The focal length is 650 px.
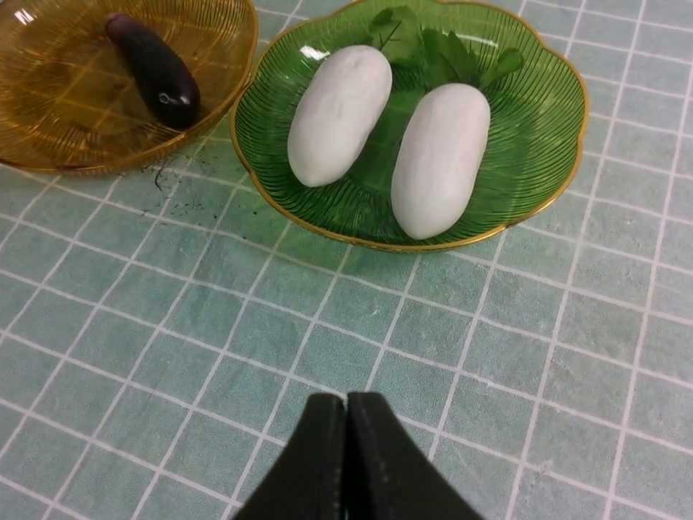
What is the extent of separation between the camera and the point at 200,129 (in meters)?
0.489

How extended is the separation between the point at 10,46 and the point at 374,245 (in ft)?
1.278

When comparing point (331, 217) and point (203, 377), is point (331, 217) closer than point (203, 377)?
No

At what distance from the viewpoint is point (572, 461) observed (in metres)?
0.367

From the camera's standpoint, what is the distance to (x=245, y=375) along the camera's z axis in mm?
406

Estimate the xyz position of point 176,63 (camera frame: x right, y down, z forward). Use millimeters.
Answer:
(-133, -153, 512)

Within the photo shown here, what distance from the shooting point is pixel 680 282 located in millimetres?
426

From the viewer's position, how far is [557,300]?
1.385 feet

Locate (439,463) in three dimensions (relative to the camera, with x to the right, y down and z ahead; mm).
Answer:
(52, 115, 370)

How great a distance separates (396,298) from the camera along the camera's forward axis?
430 millimetres

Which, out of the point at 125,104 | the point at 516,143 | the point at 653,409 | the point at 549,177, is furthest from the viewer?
the point at 125,104

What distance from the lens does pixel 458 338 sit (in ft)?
1.346

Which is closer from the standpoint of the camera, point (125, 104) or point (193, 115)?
point (193, 115)

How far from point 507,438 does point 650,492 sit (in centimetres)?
7.7

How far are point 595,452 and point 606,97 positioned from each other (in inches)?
11.10

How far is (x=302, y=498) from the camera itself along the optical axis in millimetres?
80

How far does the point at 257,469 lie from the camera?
37.4 centimetres

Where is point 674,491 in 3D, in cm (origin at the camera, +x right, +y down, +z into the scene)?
(17.6, 12.4, 35.7)

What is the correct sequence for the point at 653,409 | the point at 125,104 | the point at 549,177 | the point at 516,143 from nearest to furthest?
1. the point at 653,409
2. the point at 549,177
3. the point at 516,143
4. the point at 125,104

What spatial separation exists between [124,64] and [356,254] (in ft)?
0.941

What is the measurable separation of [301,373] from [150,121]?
10.17 inches

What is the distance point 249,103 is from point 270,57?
0.044 meters
